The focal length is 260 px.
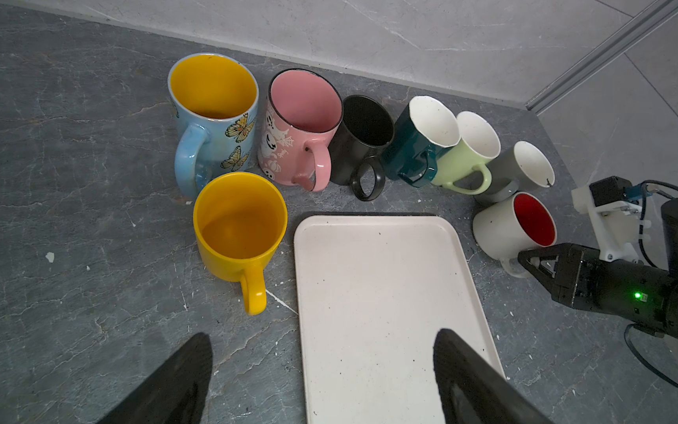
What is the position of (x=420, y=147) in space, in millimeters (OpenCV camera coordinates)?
(108, -83, 359)

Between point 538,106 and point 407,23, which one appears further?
point 538,106

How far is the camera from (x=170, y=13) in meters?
0.392

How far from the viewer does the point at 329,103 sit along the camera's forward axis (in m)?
0.317

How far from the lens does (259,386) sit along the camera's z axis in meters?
0.273

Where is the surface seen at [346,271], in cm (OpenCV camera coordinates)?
(0.8, 7.2, 35.4)

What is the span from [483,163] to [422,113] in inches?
4.50

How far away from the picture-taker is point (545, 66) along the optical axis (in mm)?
659

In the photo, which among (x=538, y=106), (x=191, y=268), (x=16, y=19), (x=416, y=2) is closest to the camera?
(x=191, y=268)

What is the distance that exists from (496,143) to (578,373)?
0.354 metres

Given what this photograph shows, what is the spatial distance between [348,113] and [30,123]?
377 mm

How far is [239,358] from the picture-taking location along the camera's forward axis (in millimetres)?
276

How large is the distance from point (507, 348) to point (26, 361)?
0.546 meters

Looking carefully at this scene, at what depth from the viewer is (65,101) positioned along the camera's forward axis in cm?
29.9

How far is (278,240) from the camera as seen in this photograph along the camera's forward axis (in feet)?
0.782

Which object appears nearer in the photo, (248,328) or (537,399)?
(248,328)

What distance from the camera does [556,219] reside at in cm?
58.1
